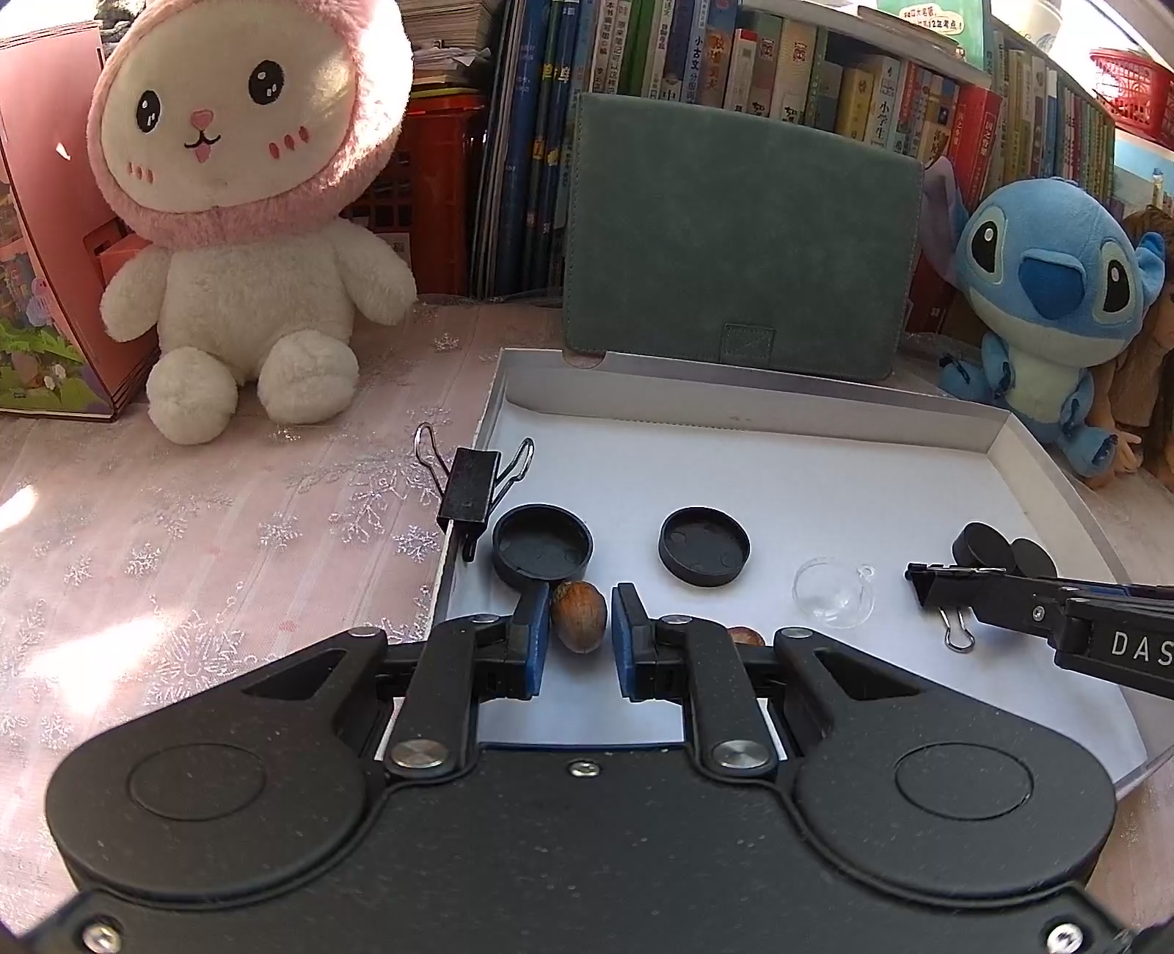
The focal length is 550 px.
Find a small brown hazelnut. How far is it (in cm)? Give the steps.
Pixel: (579, 615)
Endpoints: (579, 580), (579, 654)
Size in the image = 654 − 580 = 74 px
True size ≈ 2.2 cm
Distance = focal length × true size ÷ size in the image = 550 × 2.2 ÷ 74 = 16.4 cm
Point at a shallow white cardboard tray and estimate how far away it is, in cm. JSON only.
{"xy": [807, 470], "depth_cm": 24.3}
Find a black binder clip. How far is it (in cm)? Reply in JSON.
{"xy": [469, 483], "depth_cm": 16.9}
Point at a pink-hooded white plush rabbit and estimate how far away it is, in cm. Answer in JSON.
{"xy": [249, 213], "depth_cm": 18.7}
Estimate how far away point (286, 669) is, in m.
0.078
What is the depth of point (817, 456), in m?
0.251
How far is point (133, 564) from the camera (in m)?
0.159
